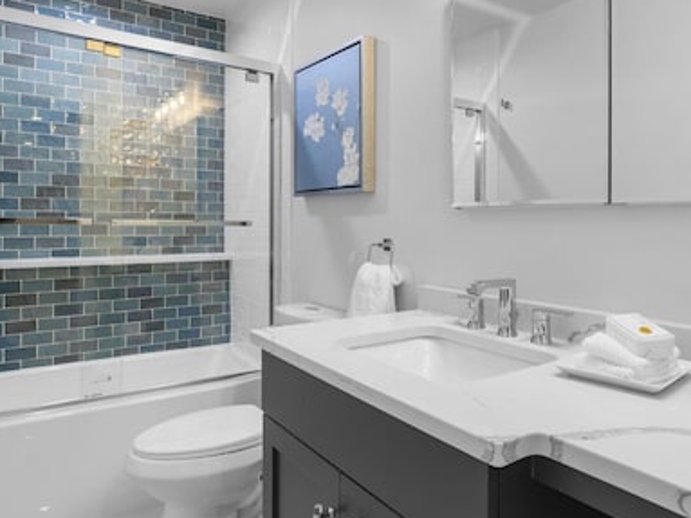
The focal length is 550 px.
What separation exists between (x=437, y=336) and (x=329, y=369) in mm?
530

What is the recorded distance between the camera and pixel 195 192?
266 cm

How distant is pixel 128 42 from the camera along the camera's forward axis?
2.43 meters

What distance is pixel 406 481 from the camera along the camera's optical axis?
0.90m

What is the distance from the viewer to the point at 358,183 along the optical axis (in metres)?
2.11

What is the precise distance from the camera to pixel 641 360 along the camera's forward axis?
0.89 metres

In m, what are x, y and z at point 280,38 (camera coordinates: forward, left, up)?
(2.79, 0.31, 1.11)

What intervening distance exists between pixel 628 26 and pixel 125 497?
2.33 m

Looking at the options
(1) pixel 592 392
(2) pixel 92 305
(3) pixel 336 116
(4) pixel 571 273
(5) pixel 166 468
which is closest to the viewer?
(1) pixel 592 392

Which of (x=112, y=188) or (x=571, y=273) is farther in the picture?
(x=112, y=188)

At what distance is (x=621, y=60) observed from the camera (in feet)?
3.76

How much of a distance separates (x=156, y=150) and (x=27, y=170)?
19.0 inches

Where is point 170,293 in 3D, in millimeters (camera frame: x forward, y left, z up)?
(2802, 824, -158)

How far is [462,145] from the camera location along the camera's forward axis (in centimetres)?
161

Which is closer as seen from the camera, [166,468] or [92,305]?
[166,468]

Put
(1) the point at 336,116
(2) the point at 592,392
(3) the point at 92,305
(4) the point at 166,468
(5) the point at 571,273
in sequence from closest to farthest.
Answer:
1. (2) the point at 592,392
2. (5) the point at 571,273
3. (4) the point at 166,468
4. (1) the point at 336,116
5. (3) the point at 92,305

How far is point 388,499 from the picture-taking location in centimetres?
94

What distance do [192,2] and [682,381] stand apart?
318 cm

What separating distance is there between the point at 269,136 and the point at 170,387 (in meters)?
1.24

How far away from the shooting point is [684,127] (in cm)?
104

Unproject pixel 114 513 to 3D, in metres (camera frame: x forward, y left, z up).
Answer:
(2.26, 0.85, -0.95)

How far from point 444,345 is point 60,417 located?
152 centimetres

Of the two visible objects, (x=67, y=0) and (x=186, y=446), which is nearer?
(x=186, y=446)
